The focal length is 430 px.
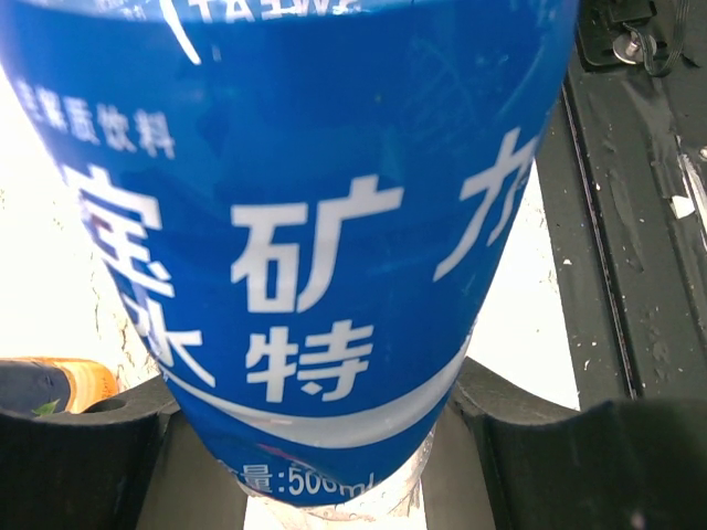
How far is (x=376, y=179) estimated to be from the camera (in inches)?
1.87

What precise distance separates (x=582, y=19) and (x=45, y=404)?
464 mm

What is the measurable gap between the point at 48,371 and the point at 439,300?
0.287 m

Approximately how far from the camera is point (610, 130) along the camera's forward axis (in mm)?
318

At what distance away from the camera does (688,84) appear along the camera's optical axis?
0.315 m

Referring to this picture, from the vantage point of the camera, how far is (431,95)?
0.146 ft

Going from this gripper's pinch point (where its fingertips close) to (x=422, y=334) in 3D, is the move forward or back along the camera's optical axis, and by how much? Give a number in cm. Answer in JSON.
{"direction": "back", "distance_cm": 8.6}

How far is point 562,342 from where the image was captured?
28.1 centimetres

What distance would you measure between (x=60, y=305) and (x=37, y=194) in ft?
0.364

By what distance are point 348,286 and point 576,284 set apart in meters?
0.284

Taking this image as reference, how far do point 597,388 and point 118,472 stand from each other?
30.3cm

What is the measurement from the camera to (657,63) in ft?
1.056

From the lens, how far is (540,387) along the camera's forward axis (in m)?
0.276

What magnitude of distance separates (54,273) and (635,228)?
44.7 centimetres

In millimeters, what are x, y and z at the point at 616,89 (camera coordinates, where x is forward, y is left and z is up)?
(325, -198, 137)

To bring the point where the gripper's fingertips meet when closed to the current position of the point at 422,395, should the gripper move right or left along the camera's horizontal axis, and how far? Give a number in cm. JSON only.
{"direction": "right", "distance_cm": 1.7}

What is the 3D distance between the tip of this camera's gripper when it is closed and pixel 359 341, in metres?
0.091

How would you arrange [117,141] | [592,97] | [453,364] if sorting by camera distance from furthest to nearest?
1. [592,97]
2. [453,364]
3. [117,141]

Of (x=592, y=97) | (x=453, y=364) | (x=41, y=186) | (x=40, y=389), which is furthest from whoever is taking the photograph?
(x=41, y=186)

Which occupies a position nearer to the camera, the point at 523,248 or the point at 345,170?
the point at 345,170

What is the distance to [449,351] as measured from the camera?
0.069 meters

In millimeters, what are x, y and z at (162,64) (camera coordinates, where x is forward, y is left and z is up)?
(40, 18, 19)

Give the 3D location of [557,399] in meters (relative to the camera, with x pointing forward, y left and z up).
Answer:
(0.273, -0.127, -0.082)

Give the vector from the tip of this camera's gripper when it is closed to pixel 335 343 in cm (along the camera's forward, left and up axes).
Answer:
(-9.0, -0.3, 0.9)

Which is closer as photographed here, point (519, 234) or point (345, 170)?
point (345, 170)

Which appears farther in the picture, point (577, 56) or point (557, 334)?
point (577, 56)

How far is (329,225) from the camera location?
49mm
